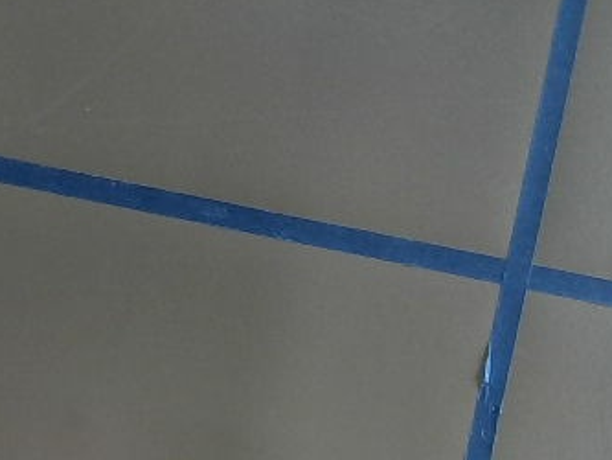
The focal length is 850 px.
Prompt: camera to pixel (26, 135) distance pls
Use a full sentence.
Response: Pixel (26, 135) is at a depth of 0.342 m.

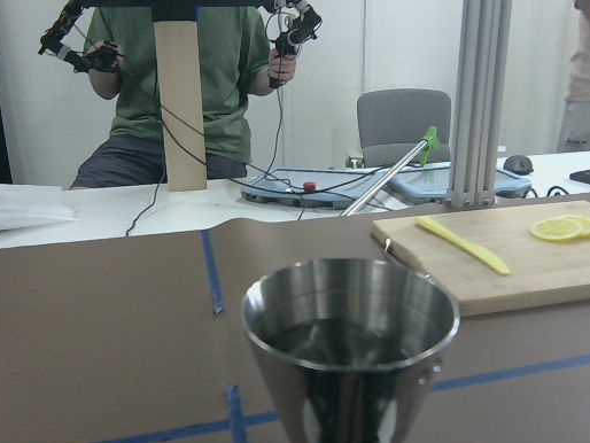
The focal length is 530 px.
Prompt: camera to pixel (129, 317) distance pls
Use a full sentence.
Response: Pixel (129, 317) is at a depth of 0.506 m.

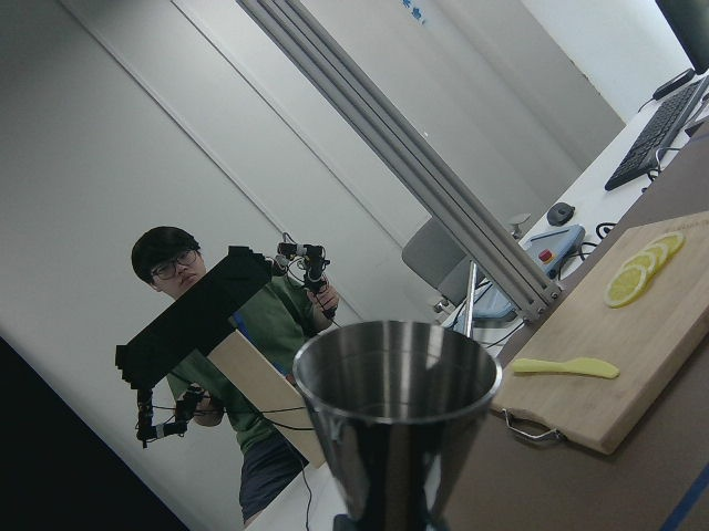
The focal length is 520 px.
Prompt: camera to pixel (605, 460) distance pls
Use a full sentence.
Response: Pixel (605, 460) is at a depth of 0.440 m.

